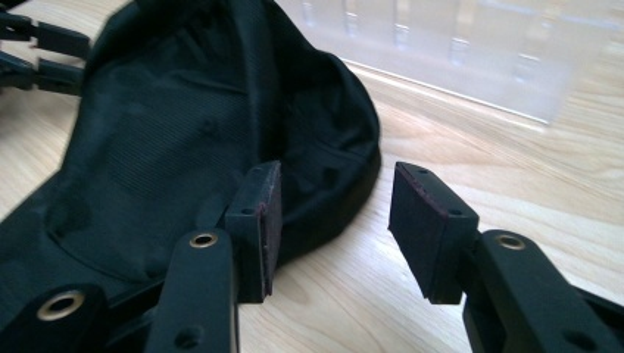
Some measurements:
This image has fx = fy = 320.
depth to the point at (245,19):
6.0 inches
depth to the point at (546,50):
6.9 inches
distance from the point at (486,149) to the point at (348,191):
4.1 inches
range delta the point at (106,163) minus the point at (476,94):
-2.1 inches
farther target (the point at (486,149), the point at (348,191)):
The point at (486,149)
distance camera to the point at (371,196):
7.5 inches
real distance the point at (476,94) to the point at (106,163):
9.4 inches
